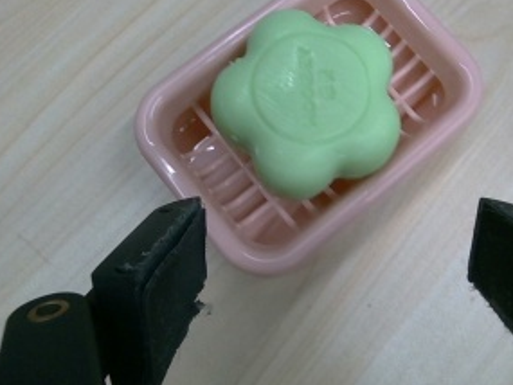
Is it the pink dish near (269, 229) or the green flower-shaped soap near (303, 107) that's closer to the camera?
the green flower-shaped soap
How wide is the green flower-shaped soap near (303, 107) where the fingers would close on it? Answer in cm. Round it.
6 cm
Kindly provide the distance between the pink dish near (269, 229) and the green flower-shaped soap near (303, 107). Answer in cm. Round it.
5 cm
